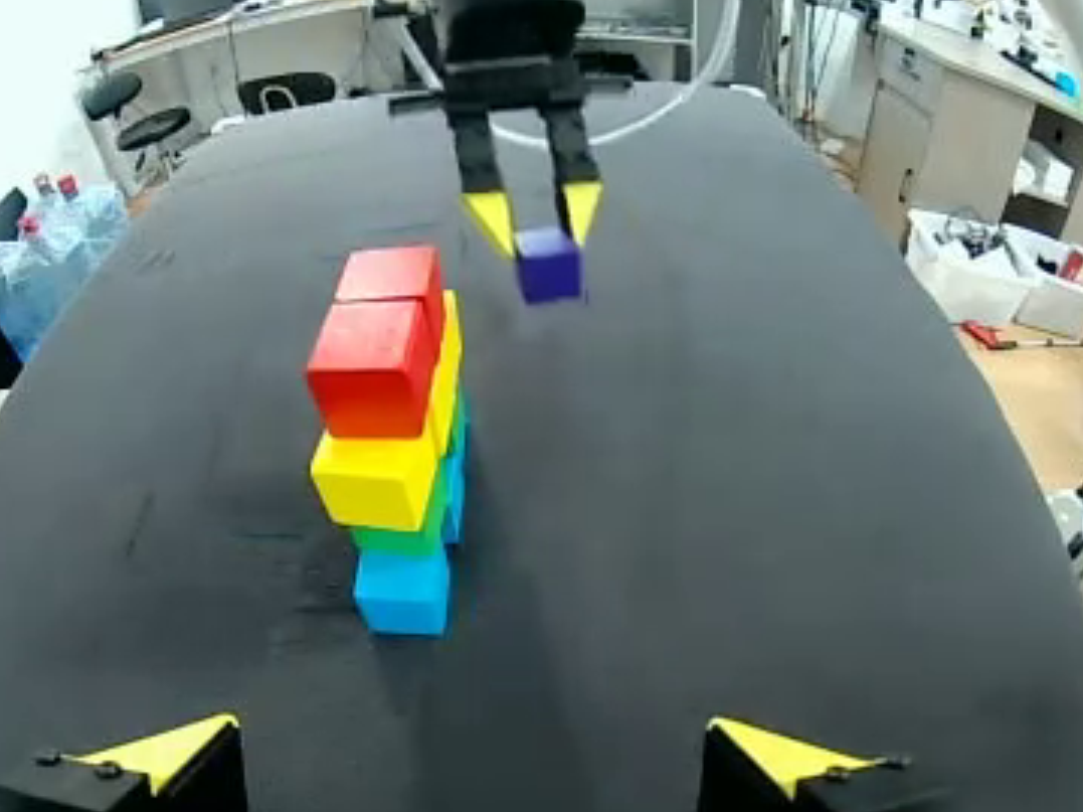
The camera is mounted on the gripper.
The blue cube at pixel (396, 587) narrower than 0.02 m? Answer: no
With the gripper camera fixed, should the red cube at pixel (369, 369) be shifted right or left to centre it horizontally? Answer: right
From the camera's view, to reach the purple cube at pixel (544, 255), which way must the red cube at pixel (369, 369) travel horizontally? Answer: right
Down or up: in the picture, where is the purple cube at pixel (544, 255) compared with the blue cube at pixel (396, 587)? Answer: up
To get the purple cube at pixel (544, 255) over to the red cube at pixel (369, 369), would it have to move closer to the camera or farther from the camera? Answer: closer
To bring the blue cube at pixel (396, 587) over to the red cube at pixel (369, 369), does the robot need to move it down or up in the image? Answer: up
